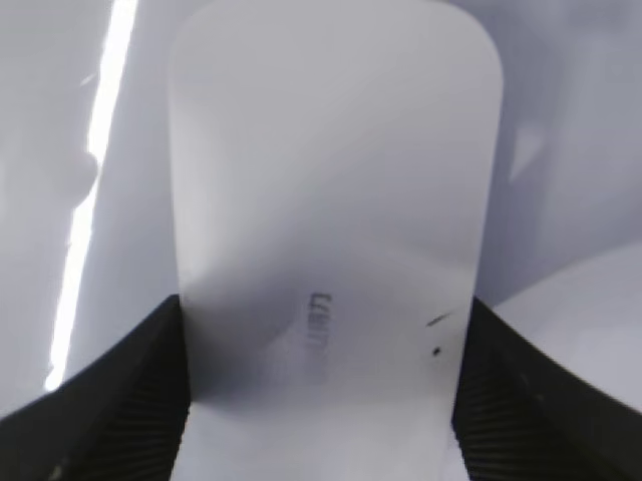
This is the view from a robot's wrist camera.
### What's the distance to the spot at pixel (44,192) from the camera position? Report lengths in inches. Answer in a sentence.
In this image, the depth of the spot at pixel (44,192) is roughly 6 in.

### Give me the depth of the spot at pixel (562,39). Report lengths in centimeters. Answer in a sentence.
The range from the camera to the spot at pixel (562,39) is 10 cm.

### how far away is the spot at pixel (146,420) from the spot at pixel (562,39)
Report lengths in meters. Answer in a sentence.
A string stretched from the spot at pixel (562,39) to the spot at pixel (146,420) would measure 0.10 m.

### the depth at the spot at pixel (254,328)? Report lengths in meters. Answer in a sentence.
The camera is separated from the spot at pixel (254,328) by 0.10 m.

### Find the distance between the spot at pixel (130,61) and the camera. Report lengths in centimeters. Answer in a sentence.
The spot at pixel (130,61) sits 12 cm from the camera.

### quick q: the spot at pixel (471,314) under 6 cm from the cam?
no

